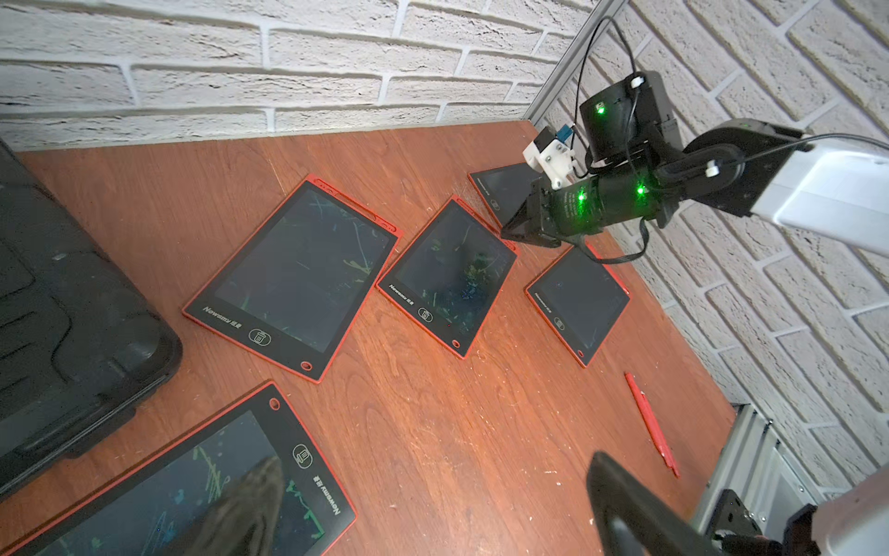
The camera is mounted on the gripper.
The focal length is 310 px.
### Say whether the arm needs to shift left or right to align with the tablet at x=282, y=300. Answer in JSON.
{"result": "left"}

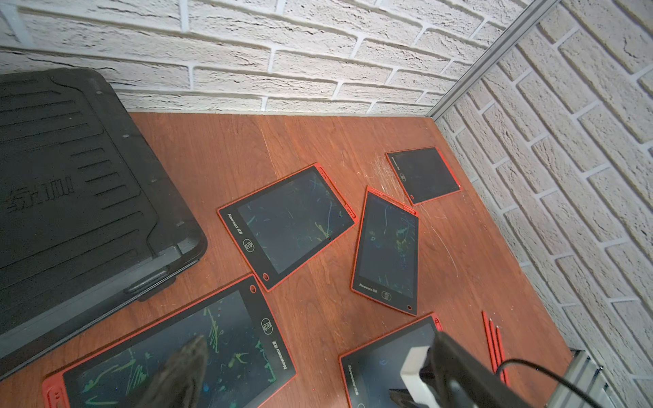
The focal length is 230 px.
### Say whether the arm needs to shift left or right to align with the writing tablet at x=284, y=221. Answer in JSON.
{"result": "left"}

